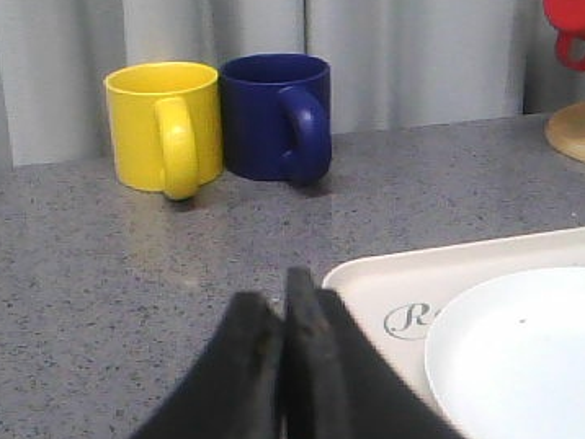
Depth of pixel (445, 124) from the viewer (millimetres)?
about 730 millimetres
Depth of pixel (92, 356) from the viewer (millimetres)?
about 430 millimetres
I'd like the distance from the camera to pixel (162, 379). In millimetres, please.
about 411 millimetres
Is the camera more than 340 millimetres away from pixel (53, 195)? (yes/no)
yes
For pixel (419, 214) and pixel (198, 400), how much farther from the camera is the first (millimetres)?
about 483 millimetres
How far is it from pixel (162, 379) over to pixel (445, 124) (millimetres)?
about 414 millimetres
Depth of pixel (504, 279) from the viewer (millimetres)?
about 449 millimetres
